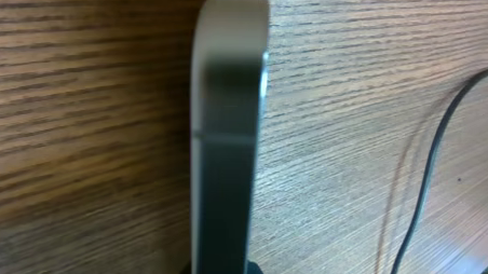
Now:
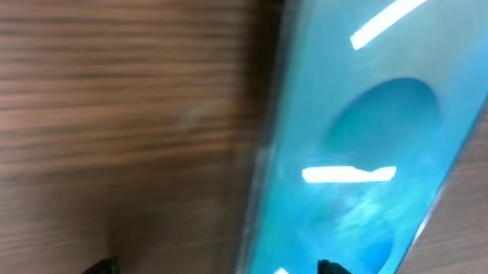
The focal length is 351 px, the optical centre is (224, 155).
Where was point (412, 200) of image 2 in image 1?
hidden
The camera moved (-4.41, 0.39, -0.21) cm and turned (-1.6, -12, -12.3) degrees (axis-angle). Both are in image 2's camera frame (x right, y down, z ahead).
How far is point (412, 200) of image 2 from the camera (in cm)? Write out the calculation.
Match in image 1: hidden, so can't triangulate
Depth by eye ≈ 11.6 cm
